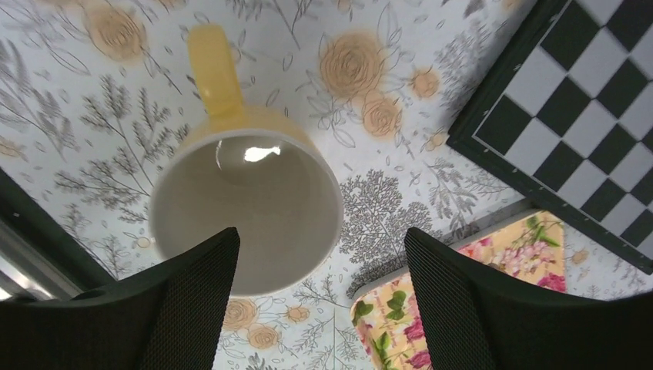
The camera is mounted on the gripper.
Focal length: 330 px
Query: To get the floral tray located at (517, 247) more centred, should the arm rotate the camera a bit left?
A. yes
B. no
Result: B
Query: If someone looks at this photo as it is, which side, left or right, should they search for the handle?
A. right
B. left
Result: B
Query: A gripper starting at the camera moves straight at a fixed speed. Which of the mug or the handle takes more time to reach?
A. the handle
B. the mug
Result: B
